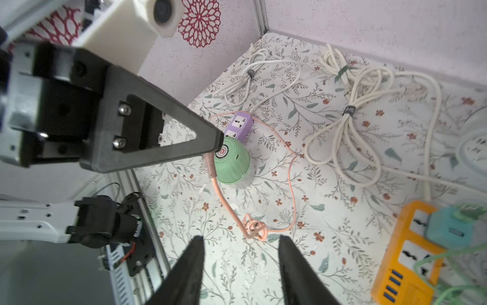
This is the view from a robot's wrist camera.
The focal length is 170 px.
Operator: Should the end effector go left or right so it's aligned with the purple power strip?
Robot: Left
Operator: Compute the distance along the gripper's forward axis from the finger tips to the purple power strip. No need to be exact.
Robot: 38 cm
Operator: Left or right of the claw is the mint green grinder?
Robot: Left
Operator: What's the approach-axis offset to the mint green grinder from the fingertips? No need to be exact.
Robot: 22 cm
